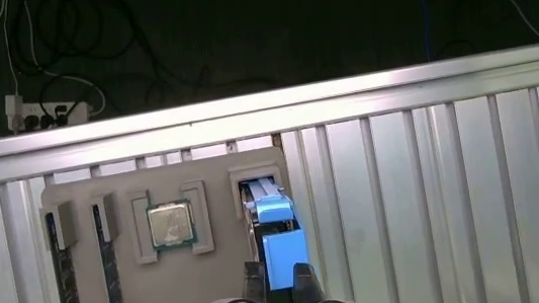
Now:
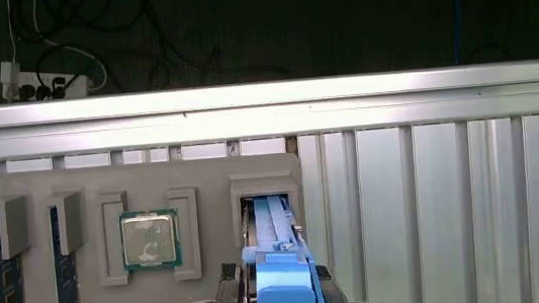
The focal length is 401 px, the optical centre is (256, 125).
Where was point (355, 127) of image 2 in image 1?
[325, 122]
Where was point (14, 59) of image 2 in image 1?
[17, 92]
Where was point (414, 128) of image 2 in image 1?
[371, 118]
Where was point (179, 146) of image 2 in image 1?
[189, 149]
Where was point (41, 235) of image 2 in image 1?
[85, 230]
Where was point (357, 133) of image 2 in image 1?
[327, 126]
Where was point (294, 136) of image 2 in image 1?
[278, 133]
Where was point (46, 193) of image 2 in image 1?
[85, 197]
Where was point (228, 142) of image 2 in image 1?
[227, 143]
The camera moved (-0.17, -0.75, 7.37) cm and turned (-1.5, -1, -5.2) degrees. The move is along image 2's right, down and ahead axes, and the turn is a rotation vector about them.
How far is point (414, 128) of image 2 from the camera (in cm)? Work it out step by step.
In image 1: (371, 118)
Lens distortion: small
With the camera's turn undone = (371, 118) rotated by (1.5, 1, 5.2) degrees = (379, 118)
Parallax in x = 379 - 414 = -35 px
Pixels from centre = 379 - 256 = 123 px
Depth = (focal length * move right - pixels from centre * move ahead) / parallax = (401 * (-0.17) - 123 * 7.37) / (-35) = (-68.17 - 906.51) / (-35) = -974.68 / (-35) = 27.8 cm
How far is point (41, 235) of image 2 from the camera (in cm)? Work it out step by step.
In image 1: (85, 230)
Lens distortion: small
With the camera's turn undone = (85, 230) rotated by (1.5, 1, 5.2) degrees = (86, 203)
Parallax in x = 86 - 41 = 45 px
Pixels from centre = 86 - 256 = -170 px
Depth = (focal length * move right - pixels from centre * move ahead) / parallax = (401 * (-0.17) - (-170) * 7.37) / 45 = (-68.17 - (-1252.9)) / 45 = 1184.73 / 45 = 26.3 cm
